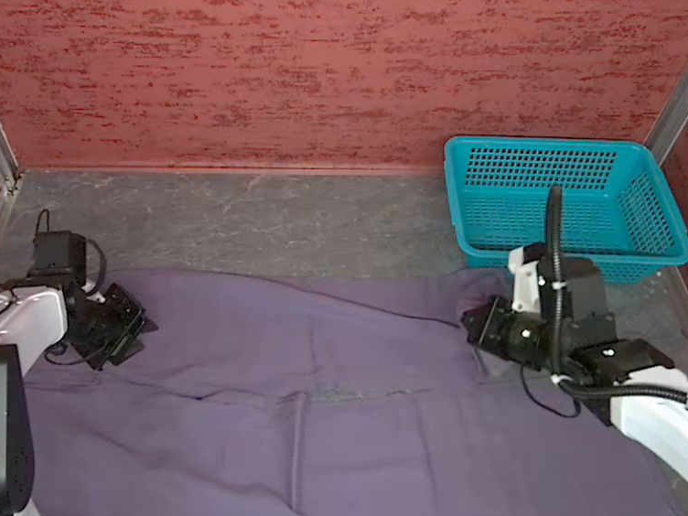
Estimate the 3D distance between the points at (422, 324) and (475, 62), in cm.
43.3
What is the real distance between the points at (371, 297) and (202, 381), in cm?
30.0
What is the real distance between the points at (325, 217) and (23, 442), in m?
0.739
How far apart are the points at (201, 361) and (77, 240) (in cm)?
27.2
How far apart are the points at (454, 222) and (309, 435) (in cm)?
39.2
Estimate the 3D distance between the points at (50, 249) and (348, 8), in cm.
55.9
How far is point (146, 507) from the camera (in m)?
0.860
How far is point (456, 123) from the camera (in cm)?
118.3
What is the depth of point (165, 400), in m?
0.927
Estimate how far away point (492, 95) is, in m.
1.132
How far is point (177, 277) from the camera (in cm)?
108.5
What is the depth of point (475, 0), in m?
0.991
